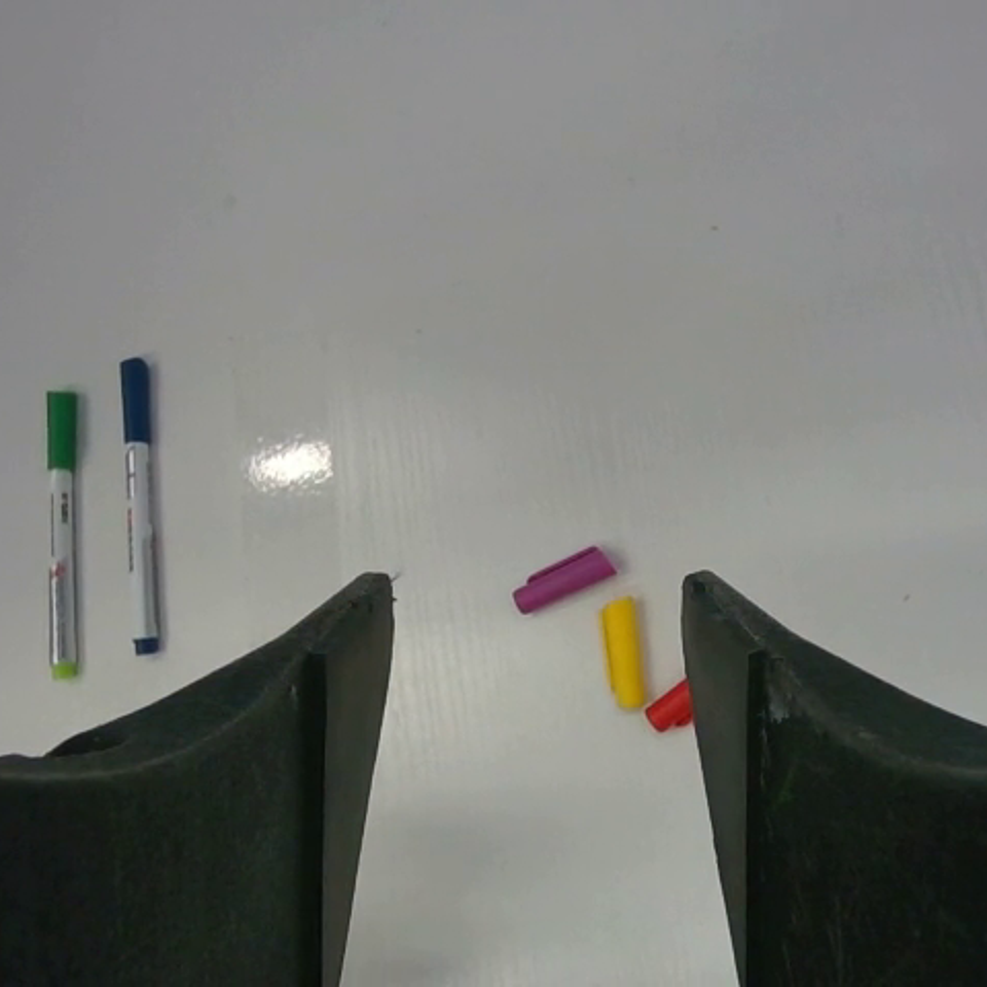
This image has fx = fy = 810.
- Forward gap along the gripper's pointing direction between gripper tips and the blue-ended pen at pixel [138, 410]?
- 195 mm
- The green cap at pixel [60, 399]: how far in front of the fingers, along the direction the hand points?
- 206 mm
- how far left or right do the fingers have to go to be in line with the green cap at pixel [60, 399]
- 236 mm to the left
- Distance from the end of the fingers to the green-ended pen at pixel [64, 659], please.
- 323 mm
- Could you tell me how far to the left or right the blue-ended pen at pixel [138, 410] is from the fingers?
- 192 mm to the left
